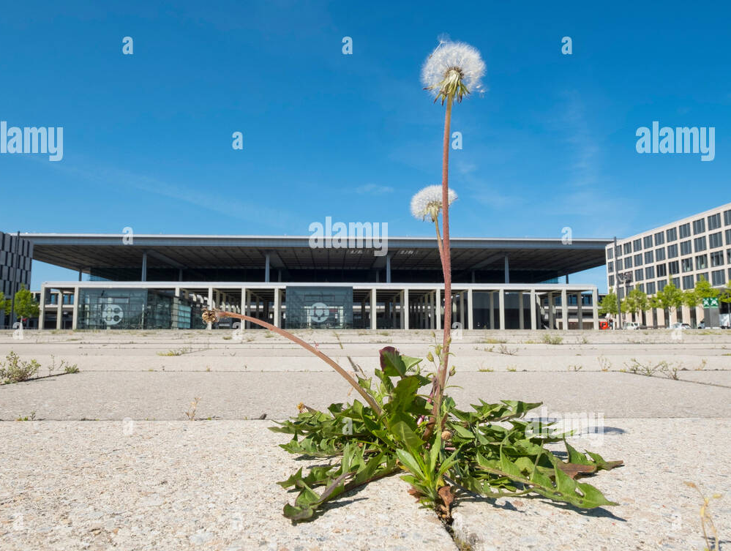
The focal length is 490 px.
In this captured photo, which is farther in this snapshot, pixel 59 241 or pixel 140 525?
pixel 59 241

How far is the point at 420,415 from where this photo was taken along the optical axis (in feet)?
5.77

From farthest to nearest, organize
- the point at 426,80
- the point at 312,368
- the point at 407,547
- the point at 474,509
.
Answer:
the point at 312,368 → the point at 426,80 → the point at 474,509 → the point at 407,547

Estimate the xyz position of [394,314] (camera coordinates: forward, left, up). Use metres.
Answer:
(64.36, -3.77, -5.09)

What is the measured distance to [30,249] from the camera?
64.3m

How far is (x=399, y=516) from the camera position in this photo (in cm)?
146

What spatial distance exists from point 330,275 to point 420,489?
73430 mm

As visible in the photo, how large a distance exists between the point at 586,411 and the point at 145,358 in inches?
265

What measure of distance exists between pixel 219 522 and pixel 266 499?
0.75ft

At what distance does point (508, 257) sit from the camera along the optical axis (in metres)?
65.4

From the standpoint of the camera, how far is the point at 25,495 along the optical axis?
1595mm

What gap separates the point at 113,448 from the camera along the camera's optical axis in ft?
7.27

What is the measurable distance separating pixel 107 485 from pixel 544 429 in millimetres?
1855

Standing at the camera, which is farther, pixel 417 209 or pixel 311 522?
pixel 417 209

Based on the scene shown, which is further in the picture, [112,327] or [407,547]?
[112,327]

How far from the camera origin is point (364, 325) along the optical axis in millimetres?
63040

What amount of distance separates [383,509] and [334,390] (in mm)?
2674

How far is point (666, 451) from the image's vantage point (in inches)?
89.0

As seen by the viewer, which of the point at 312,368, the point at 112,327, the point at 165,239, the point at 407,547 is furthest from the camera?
the point at 165,239

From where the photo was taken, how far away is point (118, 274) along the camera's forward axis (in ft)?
238

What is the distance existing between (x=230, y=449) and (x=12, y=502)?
89cm

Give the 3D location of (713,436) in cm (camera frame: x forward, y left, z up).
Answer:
(256, -177, -82)

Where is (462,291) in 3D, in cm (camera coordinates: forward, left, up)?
(5684, -1117, -185)
